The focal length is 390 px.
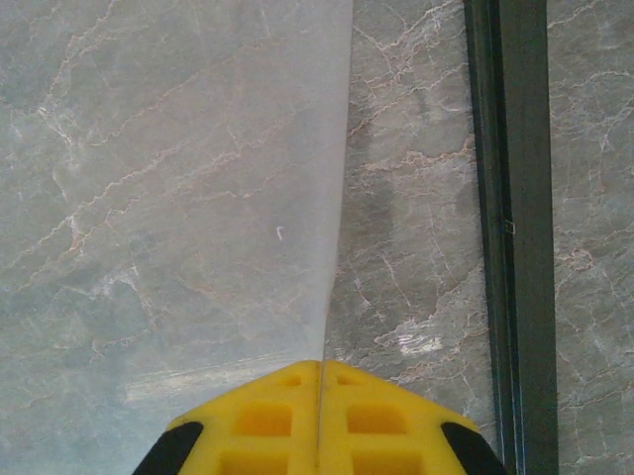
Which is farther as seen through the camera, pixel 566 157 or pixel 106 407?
pixel 106 407

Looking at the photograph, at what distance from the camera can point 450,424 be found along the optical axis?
0.206 feet

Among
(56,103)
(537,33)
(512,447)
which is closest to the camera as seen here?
(537,33)

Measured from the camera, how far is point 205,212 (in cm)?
15.9

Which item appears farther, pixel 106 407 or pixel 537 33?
pixel 106 407

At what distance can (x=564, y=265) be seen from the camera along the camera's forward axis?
0.160 metres

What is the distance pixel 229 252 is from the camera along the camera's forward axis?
163mm

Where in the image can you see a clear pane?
(198, 198)

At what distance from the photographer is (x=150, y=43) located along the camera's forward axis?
0.142 metres

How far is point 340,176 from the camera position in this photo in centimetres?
15.3

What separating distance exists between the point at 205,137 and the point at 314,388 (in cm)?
11.1

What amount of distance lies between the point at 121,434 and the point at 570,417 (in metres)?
0.215

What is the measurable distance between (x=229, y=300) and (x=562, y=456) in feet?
0.575

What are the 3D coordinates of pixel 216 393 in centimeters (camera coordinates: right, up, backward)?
(-4.9, -7.5, -18.1)

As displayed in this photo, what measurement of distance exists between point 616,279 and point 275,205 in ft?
0.479

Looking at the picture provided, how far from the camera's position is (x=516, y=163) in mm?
136

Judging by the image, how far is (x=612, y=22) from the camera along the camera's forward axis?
0.137m

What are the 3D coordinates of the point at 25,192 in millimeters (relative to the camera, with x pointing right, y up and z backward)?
(-122, 17, -159)
